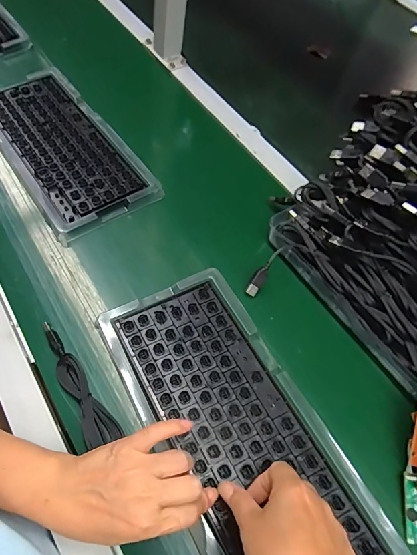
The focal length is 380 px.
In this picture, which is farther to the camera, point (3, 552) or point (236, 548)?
point (236, 548)

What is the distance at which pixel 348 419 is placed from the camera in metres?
0.45

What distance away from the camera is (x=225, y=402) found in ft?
1.23

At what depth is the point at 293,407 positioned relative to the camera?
0.39m

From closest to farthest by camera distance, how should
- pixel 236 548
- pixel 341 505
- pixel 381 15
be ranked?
pixel 236 548, pixel 341 505, pixel 381 15

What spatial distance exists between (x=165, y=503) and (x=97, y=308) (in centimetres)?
22.7

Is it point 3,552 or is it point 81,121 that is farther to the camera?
point 81,121

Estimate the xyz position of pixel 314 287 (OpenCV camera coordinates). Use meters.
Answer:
(0.116, 0.017, 0.471)

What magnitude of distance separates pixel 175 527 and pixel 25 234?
0.38m

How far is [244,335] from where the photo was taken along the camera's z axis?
421 mm

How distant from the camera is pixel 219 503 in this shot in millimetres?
325

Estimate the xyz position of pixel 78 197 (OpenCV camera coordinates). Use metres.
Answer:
(-0.180, -0.104, 0.492)

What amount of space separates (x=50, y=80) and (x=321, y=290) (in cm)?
55.4

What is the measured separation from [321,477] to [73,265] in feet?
1.15

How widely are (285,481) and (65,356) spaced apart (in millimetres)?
234

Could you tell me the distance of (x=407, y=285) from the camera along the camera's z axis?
43.6 cm

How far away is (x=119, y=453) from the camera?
285 mm

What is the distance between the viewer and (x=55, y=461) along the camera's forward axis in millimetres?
281

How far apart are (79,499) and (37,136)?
500 millimetres

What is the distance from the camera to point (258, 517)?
27.1 cm

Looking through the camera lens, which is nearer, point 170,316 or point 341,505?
point 341,505

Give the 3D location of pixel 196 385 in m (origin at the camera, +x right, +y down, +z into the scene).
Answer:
(-0.017, 0.113, 0.380)

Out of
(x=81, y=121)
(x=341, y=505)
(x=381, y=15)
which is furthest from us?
(x=381, y=15)
